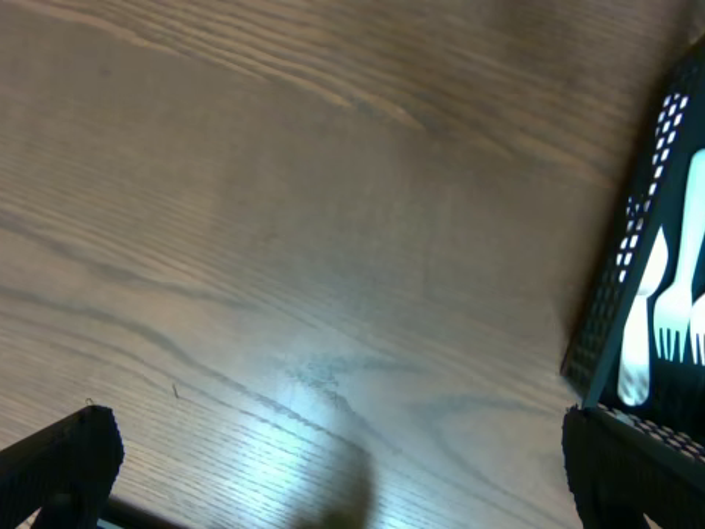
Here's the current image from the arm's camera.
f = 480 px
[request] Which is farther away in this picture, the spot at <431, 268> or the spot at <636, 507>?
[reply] spot at <431, 268>
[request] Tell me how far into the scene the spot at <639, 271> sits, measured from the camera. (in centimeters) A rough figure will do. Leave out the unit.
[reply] 29
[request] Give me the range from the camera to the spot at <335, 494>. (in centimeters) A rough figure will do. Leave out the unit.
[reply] 39
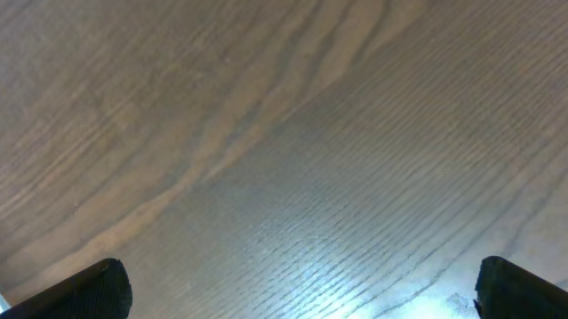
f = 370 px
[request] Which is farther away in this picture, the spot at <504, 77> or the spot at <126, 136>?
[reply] spot at <126, 136>
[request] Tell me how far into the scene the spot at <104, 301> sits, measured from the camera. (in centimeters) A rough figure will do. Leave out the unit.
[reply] 9
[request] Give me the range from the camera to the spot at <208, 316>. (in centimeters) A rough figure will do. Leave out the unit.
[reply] 30
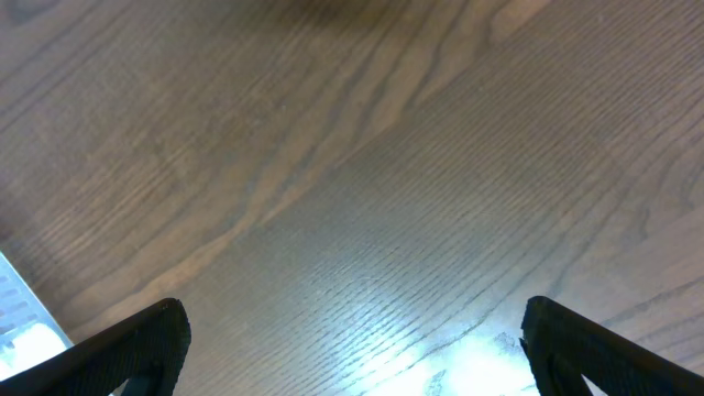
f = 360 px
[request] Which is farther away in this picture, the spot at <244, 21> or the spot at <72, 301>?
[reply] spot at <72, 301>
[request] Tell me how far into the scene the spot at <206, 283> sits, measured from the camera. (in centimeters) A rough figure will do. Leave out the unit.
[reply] 30
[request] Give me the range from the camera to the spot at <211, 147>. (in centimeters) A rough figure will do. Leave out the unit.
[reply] 28
